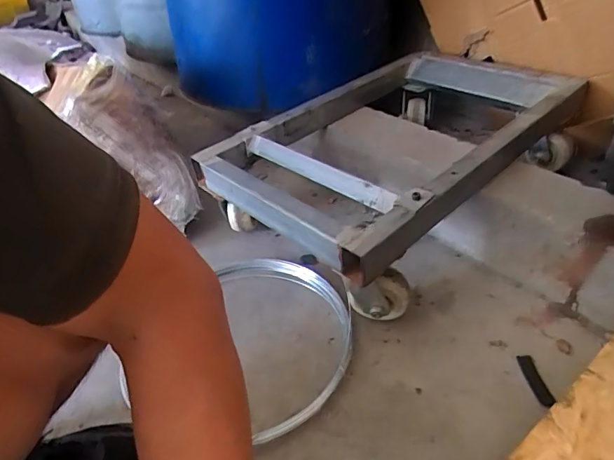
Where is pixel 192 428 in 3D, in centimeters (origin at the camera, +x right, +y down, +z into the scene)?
(-6.9, 11.9, 26.6)

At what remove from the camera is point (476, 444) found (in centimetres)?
56.0

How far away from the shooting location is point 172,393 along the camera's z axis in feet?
0.870

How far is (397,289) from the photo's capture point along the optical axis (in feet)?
2.234

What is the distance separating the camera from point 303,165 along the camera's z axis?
77.3 centimetres

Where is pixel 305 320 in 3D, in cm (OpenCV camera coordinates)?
(-0.3, 15.4, 75.3)

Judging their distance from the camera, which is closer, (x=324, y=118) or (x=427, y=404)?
(x=427, y=404)

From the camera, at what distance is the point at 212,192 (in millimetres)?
819

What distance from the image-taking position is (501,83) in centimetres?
102.0

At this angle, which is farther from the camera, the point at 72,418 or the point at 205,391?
the point at 72,418

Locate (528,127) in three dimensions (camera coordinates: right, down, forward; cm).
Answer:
(40.6, -18.9, 81.6)

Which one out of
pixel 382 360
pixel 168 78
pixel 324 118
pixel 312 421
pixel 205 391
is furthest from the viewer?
pixel 168 78

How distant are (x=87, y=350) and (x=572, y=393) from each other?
476 mm

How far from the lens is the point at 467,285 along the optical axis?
780 millimetres

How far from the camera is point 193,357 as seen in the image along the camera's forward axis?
0.268 metres

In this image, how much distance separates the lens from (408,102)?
121.1cm

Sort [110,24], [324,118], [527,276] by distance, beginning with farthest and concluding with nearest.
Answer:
[110,24] → [324,118] → [527,276]

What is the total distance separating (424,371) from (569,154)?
65.0cm

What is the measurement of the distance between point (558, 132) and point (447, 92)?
0.259 metres

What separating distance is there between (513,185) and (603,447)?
0.451 m

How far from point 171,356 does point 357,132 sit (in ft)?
2.554

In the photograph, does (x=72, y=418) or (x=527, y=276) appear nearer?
(x=72, y=418)

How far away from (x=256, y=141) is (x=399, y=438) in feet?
1.863
